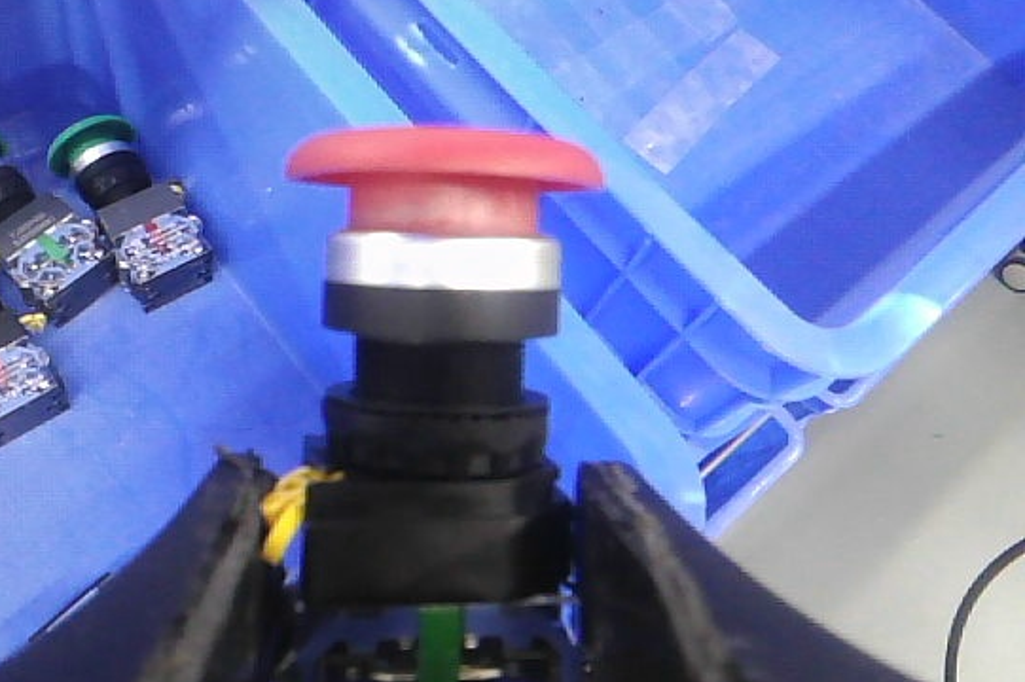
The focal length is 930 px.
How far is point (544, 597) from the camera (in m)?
0.108
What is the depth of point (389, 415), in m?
0.106
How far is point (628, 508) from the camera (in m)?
0.098
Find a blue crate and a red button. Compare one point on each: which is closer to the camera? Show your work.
Blue crate: pixel (156, 14), depth ~ 32.9 cm
Red button: pixel (442, 165), depth ~ 10.2 cm
Comparison: 10.2 < 32.9
Answer: red button
